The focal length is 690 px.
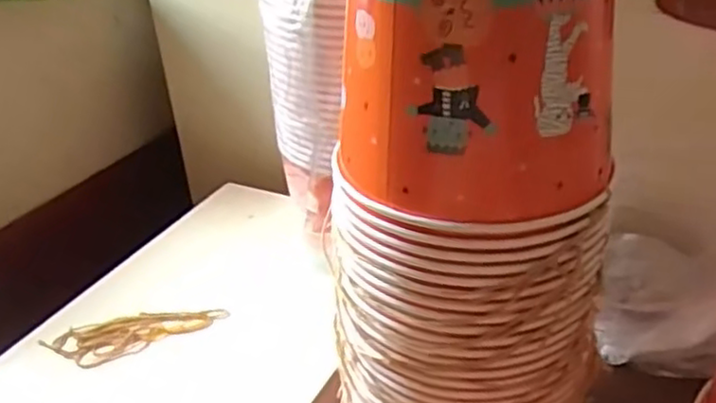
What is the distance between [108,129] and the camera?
128.7cm

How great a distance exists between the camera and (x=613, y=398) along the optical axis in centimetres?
55.0

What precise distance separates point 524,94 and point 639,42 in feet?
1.037

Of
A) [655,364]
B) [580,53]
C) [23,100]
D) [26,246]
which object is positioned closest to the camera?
[580,53]

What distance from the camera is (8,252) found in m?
0.905

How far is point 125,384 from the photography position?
62.3 cm

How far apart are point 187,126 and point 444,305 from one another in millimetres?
738

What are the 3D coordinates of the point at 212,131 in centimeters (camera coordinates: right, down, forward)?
(-22.1, -10.6, 104.7)

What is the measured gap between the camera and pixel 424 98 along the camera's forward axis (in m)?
0.330

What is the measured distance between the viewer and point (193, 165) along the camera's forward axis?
1045 millimetres

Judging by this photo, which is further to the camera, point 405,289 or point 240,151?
point 240,151

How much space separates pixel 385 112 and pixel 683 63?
357mm

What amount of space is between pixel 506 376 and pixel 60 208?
30.87 inches

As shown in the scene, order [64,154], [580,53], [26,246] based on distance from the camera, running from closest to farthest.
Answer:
[580,53]
[26,246]
[64,154]

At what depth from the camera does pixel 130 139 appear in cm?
135.7

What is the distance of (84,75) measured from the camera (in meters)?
1.161

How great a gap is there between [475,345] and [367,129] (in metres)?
0.132

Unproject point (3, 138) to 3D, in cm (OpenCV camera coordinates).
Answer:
(-54.6, -9.7, 106.2)

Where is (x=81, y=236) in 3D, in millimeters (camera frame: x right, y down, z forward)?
(-391, 49, 978)

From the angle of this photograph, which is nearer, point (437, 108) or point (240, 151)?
point (437, 108)

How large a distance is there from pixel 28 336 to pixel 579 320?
499 millimetres

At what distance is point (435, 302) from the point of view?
37.6 centimetres

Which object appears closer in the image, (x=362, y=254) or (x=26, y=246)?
(x=362, y=254)
